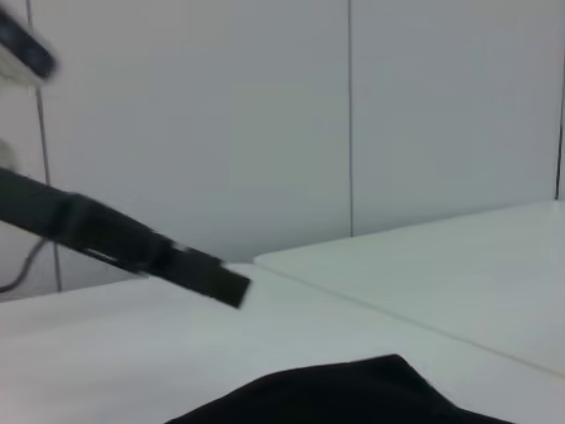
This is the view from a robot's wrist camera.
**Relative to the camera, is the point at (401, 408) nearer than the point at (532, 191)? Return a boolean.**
true

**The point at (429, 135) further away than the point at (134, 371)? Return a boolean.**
true

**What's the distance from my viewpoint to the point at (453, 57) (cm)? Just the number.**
108.8

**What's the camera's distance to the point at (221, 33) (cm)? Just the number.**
92.9

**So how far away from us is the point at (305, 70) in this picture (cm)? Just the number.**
98.8

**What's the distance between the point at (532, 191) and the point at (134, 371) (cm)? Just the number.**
81.7

